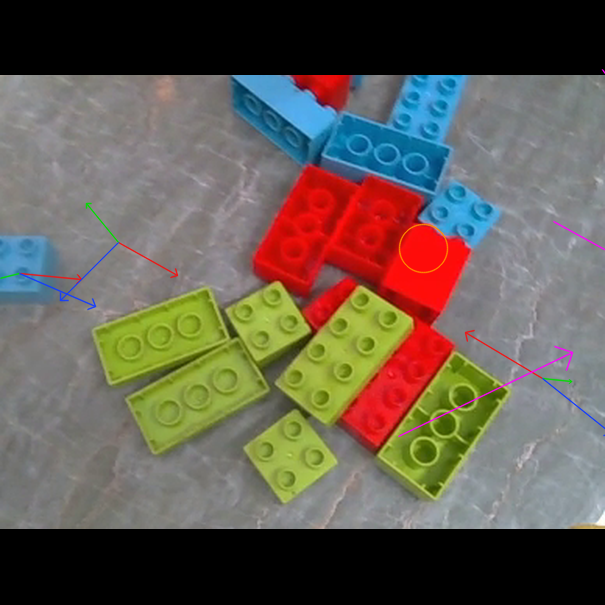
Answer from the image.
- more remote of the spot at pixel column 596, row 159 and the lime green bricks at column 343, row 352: The spot at pixel column 596, row 159.
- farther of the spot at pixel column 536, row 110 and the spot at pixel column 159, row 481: The spot at pixel column 536, row 110.
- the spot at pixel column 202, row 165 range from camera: 35.7 cm.
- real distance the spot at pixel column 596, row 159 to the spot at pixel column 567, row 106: 3.9 cm.
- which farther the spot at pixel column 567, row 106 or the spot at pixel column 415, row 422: The spot at pixel column 567, row 106.
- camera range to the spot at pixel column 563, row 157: 37.0 cm.
